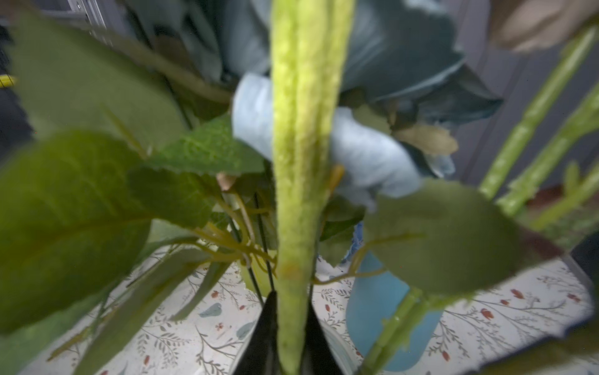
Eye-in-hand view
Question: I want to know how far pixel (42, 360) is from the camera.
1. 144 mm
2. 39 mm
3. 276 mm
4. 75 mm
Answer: 3

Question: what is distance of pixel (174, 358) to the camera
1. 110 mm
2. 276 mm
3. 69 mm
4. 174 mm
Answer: 2

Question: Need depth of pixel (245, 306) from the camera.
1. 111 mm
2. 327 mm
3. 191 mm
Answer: 2

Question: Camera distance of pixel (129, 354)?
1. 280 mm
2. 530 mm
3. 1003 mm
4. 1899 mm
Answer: 1

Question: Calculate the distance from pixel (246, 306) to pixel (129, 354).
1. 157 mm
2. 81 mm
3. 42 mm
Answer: 1

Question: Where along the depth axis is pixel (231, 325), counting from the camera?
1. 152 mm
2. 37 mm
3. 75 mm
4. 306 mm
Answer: 4

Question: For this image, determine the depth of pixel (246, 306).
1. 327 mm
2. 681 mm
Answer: 1

